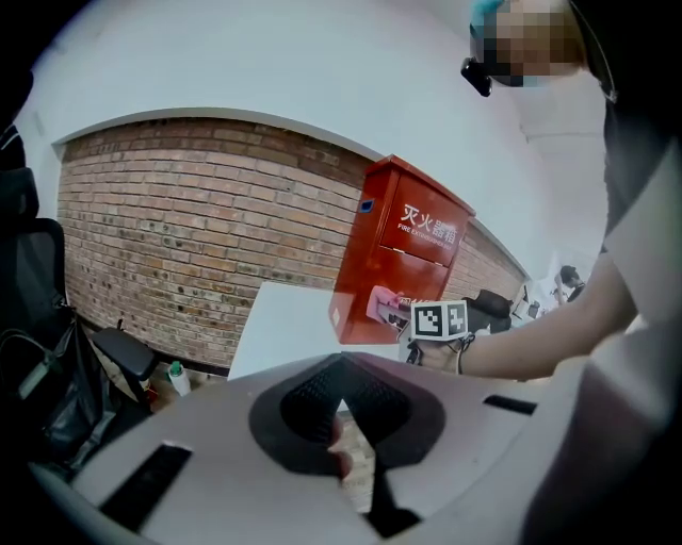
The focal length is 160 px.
I want the one farther from the camera, the spot at pixel (215, 315) or the spot at pixel (385, 142).
=> spot at pixel (215, 315)
Please tell me whether the spot at pixel (453, 273) or the spot at pixel (404, 274) is farther from the camera.
=> spot at pixel (453, 273)
Tell me the distance from the viewpoint to the spot at pixel (384, 318). Measure in centimeters. Digits only.
=> 38.4
Distance of the spot at pixel (421, 301) from the lens, in centimeters? Digits only.
=> 48.7
Let me know the depth of the spot at pixel (388, 333). Measure in centimeters. Digits only.
=> 49.6
